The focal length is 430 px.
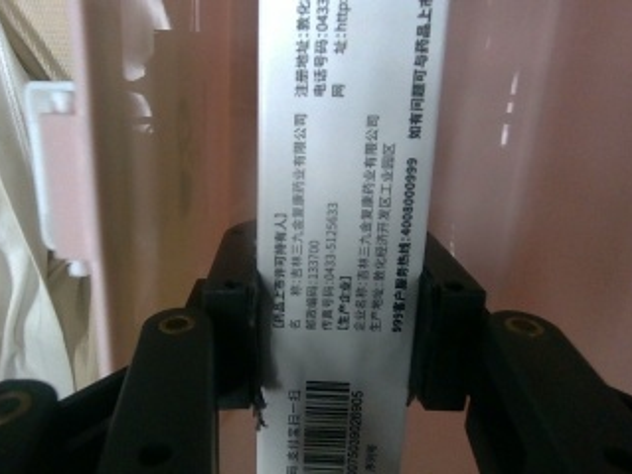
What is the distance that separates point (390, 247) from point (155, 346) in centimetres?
4.3

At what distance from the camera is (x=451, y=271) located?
84mm

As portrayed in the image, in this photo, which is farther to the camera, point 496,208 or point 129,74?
point 496,208

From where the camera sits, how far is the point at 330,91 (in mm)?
71

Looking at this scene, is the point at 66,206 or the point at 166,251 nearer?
the point at 66,206

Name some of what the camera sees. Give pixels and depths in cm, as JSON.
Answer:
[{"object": "pink box walls", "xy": [553, 149], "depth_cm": 20.9}, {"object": "long white medicine carton", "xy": [346, 186], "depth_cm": 7.6}]

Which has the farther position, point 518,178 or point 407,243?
point 518,178

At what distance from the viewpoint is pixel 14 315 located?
0.841 ft

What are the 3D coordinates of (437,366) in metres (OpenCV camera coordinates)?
(0.022, 0.024, 0.081)

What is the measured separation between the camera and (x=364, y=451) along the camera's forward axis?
0.089 m

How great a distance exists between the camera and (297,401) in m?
0.086

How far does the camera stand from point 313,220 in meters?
0.077

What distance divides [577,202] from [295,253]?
0.626 feet

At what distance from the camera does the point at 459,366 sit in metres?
0.081

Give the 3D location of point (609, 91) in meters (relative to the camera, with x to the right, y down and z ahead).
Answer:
(0.130, -0.065, 0.201)

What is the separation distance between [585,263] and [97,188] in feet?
0.753

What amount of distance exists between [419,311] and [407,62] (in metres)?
0.044

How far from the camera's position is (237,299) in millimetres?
75
